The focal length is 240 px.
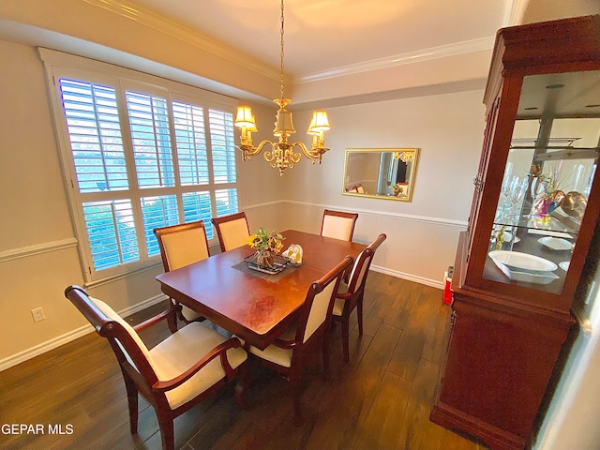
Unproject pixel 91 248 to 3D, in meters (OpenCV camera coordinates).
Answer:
(-1.89, 0.22, 2.19)

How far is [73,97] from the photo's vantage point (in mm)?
1948

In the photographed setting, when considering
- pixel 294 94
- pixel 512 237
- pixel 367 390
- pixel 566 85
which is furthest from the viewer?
pixel 294 94

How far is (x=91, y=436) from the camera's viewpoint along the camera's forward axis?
4.58ft

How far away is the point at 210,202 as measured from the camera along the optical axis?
3.14m

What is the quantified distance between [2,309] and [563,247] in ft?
11.9

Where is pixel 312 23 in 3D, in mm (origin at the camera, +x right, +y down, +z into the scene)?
(107, -1702, 2041)

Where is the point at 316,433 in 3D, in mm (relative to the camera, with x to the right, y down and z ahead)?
(96, 1222, 1413)

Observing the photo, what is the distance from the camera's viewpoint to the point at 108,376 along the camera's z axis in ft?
5.87

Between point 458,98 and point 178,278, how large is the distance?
3315 mm

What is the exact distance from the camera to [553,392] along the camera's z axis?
4.00ft

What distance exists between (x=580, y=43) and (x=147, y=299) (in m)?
3.60

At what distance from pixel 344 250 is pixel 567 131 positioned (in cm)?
158

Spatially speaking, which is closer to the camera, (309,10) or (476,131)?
(309,10)

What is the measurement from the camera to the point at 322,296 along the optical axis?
1.38m

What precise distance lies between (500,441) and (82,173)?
11.4 feet

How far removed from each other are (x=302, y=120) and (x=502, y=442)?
4007 millimetres

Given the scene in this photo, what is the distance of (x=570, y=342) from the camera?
3.79ft

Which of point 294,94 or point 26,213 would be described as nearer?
point 26,213

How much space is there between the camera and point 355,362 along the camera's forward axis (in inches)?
76.5

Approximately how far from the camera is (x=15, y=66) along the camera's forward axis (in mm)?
1722

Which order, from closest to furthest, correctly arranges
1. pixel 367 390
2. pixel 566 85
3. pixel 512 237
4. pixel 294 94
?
pixel 566 85
pixel 512 237
pixel 367 390
pixel 294 94

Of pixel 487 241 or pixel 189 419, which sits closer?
pixel 487 241
